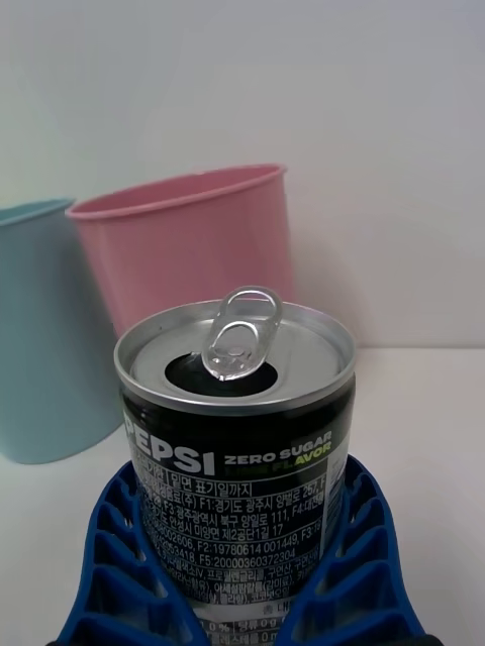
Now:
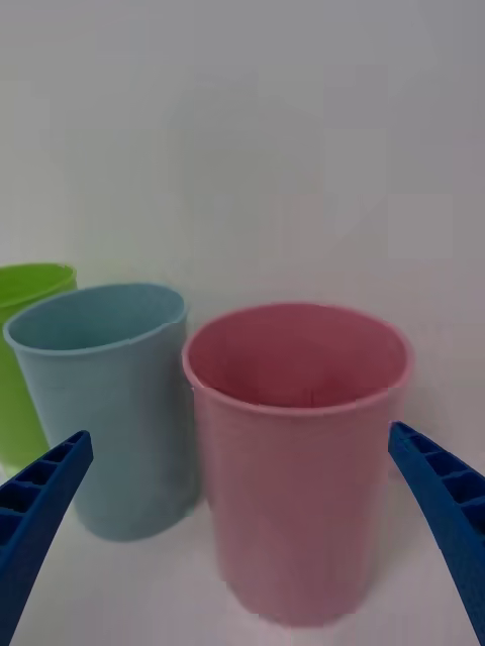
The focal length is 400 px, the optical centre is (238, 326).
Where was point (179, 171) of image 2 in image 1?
[46, 88]
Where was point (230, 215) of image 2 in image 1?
[108, 123]
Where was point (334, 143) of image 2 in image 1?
[187, 18]
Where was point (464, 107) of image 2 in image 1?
out of view
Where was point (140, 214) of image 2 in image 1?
[18, 149]
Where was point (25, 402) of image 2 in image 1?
out of view
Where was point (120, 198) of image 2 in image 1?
out of view
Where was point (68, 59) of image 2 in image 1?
out of view
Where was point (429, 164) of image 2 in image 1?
[274, 16]
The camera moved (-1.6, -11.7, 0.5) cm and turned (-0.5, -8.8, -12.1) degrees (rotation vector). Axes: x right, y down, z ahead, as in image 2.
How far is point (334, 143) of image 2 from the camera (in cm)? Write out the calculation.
Match in image 1: (187, 18)
Lens distortion: too large to triangulate
Depth ≈ 33.8 cm
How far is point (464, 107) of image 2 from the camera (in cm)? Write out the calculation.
Match in image 1: out of view, so can't triangulate
Depth ≈ 28.4 cm
